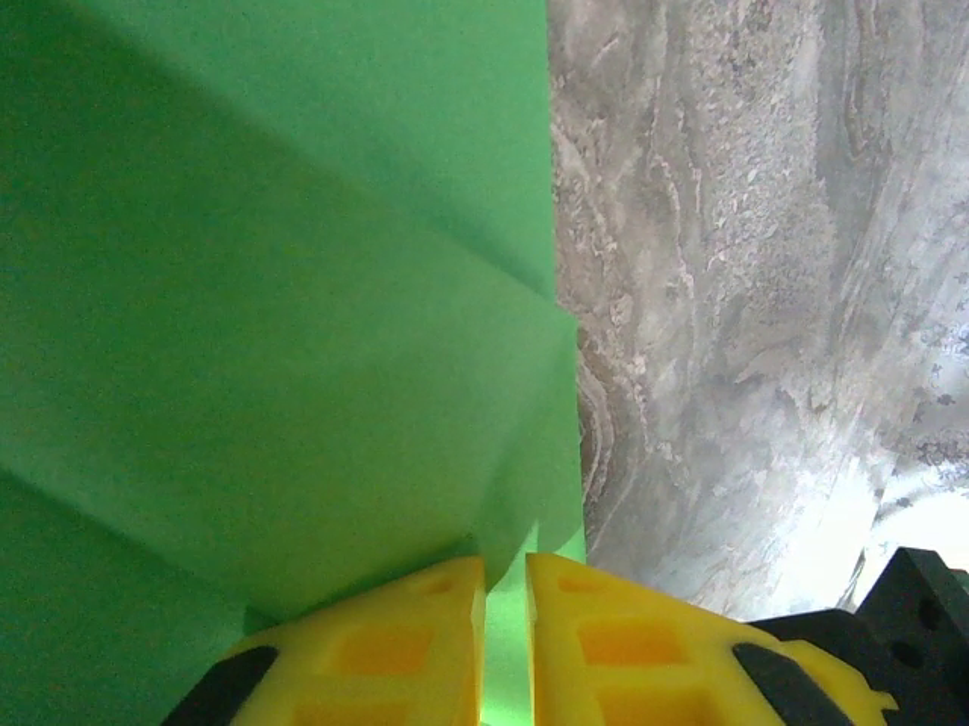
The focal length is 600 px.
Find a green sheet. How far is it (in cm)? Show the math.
Location: (297, 392)
Edges: (189, 601), (342, 128)
Apparent size = √((342 - 189)² + (601 - 128)²) = 497 px
Real size ≈ 4.7 cm
Distance = focal length · real size / apparent size = 600 · 4.7 / 497 = 5.7 cm
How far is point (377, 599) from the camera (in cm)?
7.4
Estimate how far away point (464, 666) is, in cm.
6.1
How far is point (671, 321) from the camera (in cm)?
11.8
